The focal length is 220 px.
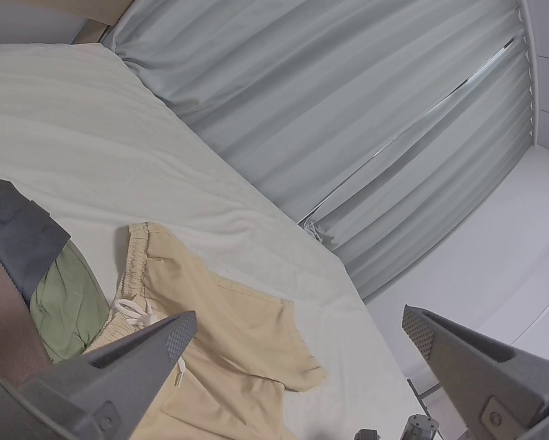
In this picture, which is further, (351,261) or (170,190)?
(351,261)

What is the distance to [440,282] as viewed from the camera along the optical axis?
68.86 inches

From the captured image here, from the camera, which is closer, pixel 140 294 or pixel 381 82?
pixel 140 294

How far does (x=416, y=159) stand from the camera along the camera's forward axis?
1.25m

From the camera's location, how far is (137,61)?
0.73 metres

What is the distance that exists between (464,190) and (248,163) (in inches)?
73.45

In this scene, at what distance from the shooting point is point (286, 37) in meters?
0.79

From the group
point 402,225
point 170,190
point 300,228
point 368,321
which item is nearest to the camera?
point 170,190

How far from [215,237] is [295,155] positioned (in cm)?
76.2

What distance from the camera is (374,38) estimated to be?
0.82 meters

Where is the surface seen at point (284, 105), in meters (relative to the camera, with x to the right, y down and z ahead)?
(0.043, -0.550, 0.988)

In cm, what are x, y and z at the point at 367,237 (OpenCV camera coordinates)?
(73.2, 14.6, 167.0)

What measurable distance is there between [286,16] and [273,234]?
0.96m

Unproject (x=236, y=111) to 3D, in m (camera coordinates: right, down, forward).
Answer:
(-0.187, -0.508, 0.971)

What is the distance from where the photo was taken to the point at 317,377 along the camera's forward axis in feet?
1.46

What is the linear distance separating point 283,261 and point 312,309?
0.20 m

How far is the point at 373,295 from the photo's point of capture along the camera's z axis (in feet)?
6.97

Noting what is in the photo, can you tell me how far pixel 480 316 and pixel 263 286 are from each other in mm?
2141

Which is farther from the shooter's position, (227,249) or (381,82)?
(381,82)

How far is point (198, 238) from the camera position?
49.9 cm

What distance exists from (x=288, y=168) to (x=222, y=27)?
76.9 cm

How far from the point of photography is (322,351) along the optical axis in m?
0.57

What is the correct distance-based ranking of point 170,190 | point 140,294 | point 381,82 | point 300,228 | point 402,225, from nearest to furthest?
point 140,294, point 170,190, point 381,82, point 300,228, point 402,225
